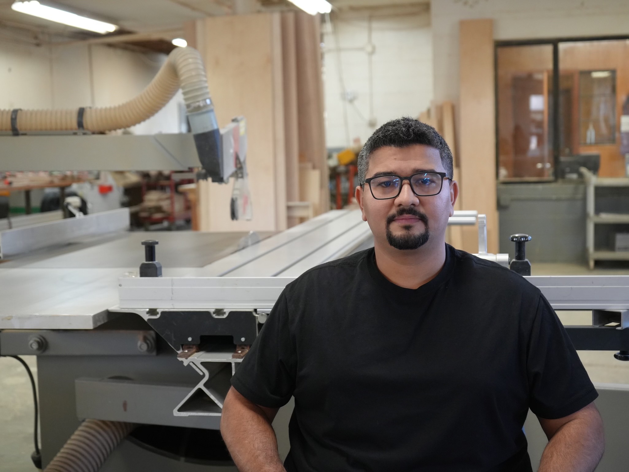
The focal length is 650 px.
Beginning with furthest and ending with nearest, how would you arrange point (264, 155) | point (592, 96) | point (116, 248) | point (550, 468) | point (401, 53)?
point (401, 53)
point (592, 96)
point (264, 155)
point (116, 248)
point (550, 468)

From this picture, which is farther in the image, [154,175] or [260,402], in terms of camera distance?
[154,175]

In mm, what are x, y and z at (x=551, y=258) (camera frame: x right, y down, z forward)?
(2446, 230, 6652)

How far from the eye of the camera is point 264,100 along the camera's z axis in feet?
16.3

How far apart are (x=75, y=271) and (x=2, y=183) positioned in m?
5.04

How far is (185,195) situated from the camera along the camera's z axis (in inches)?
384

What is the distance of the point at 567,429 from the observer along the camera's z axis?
1149 mm

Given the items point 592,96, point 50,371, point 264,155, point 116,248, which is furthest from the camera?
point 592,96

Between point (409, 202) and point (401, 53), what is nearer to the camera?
point (409, 202)

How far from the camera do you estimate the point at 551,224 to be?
21.6 feet

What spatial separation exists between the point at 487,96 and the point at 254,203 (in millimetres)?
2604

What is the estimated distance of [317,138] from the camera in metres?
5.37

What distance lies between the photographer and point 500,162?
22.4 feet

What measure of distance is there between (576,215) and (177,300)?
580 cm

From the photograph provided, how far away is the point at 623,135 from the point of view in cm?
666

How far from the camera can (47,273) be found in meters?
2.29

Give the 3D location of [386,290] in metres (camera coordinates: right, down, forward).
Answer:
(0.14, 0.10, 1.24)

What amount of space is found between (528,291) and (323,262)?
3.17ft

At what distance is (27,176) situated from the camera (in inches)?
289

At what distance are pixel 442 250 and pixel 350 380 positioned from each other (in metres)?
0.31

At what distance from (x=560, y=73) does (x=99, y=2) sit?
16.6 feet

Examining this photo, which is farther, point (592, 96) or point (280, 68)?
point (592, 96)

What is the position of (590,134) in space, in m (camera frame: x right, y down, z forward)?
(2.90, -1.06, 6.75)
